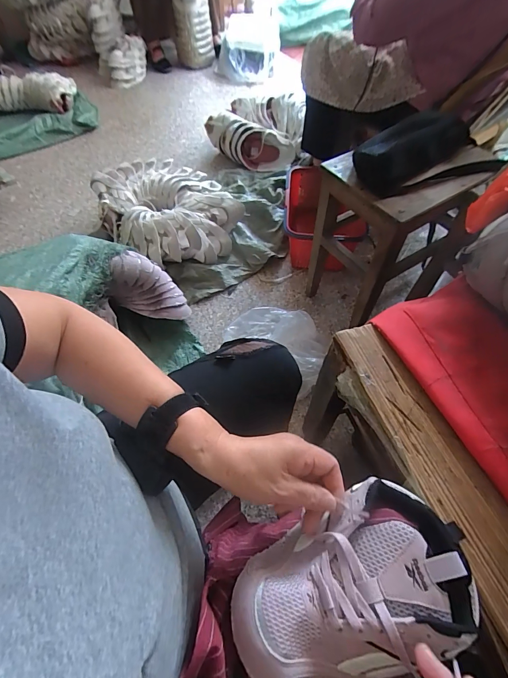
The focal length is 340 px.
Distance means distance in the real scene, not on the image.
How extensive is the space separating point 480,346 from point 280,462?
0.959 feet

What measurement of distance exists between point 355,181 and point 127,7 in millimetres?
2065

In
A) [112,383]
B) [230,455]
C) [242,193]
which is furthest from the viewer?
[242,193]

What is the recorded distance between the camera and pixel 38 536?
0.608ft

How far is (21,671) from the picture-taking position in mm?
152

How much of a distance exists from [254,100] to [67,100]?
92.5 cm

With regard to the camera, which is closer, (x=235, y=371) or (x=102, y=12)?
(x=235, y=371)

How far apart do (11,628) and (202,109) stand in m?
2.00

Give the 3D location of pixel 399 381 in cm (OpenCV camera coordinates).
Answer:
(17.5, 5.2, 40.8)

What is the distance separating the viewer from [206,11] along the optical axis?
5.474 feet

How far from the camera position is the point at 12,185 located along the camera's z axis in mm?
1334

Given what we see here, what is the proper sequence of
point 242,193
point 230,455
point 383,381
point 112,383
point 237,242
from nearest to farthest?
point 230,455 → point 112,383 → point 383,381 → point 237,242 → point 242,193

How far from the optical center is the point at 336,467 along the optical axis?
0.33m

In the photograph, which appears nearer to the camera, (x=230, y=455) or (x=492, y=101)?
(x=230, y=455)

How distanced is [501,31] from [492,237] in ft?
2.16

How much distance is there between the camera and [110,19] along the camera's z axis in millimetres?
1655

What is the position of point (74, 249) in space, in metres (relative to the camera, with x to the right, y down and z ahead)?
(-0.447, -0.222, 0.840)

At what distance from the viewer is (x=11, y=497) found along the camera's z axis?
185 millimetres

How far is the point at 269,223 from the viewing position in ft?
3.95

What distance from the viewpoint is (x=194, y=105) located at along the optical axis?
66.77 inches

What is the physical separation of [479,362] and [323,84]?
3.310 ft

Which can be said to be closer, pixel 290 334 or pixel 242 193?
pixel 290 334

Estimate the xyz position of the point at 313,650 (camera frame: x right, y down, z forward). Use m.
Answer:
(0.049, 0.255, 0.277)
